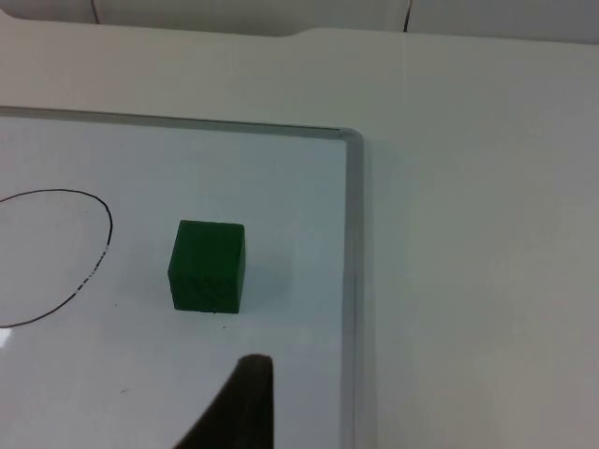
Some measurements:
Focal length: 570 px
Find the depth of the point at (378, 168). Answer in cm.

54.9 cm

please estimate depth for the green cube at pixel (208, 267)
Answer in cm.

39.7 cm

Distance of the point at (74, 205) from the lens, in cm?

50.4 cm

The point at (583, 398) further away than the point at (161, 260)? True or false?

False

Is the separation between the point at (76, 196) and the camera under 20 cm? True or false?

False

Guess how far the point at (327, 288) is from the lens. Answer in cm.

45.2 cm

